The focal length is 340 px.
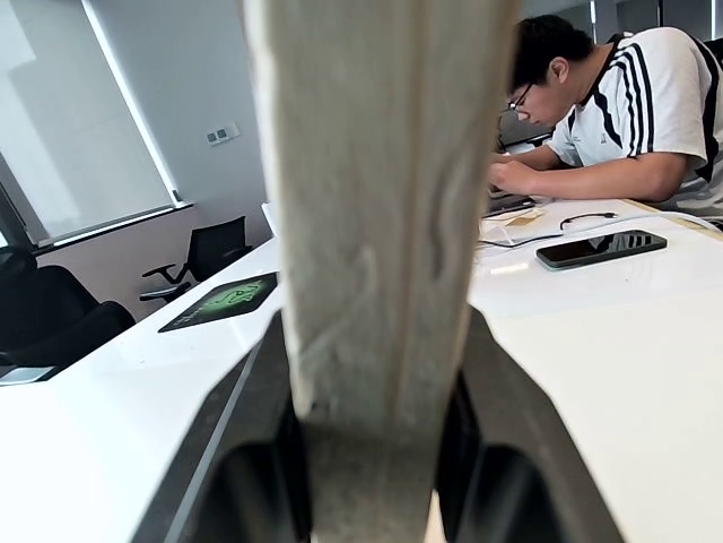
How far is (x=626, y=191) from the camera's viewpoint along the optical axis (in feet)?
2.37

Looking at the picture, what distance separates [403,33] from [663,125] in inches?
35.51

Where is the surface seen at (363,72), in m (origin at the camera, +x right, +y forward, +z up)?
(-0.001, 0.042, 0.026)

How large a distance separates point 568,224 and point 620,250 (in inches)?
6.68

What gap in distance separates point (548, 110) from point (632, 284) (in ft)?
2.16

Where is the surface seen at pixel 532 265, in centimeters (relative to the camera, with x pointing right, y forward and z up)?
(24.6, 51.2, 3.3)

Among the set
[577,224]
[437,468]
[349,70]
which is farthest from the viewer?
[577,224]

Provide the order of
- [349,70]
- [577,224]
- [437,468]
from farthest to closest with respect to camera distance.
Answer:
[577,224] → [437,468] → [349,70]

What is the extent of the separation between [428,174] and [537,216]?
0.78 meters

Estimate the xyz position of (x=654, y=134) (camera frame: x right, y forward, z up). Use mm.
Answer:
(573, 680, 307)

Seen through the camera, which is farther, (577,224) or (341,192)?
(577,224)

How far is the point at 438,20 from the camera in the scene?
39mm

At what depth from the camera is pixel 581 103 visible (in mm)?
861

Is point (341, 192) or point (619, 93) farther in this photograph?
point (619, 93)

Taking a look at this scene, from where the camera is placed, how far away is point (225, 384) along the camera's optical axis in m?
0.06

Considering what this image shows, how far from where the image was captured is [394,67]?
41 millimetres

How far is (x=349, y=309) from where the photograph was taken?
5.5cm

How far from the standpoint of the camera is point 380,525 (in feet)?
0.22

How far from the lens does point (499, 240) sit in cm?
65.3

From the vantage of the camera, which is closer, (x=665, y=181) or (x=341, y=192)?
(x=341, y=192)

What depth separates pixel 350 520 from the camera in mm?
67

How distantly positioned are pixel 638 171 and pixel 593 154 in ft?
0.61

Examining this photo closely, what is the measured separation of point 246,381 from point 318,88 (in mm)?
49
